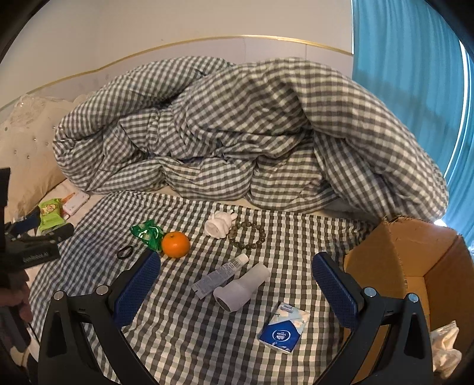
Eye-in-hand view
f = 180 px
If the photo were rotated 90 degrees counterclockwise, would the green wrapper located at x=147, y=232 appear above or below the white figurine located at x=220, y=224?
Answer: below
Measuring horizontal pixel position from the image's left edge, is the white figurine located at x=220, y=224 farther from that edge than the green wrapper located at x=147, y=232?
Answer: yes
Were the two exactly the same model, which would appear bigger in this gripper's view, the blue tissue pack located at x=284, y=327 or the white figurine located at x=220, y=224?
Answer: the blue tissue pack
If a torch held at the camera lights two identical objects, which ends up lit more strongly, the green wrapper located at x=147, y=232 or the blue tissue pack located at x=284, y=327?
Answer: the blue tissue pack
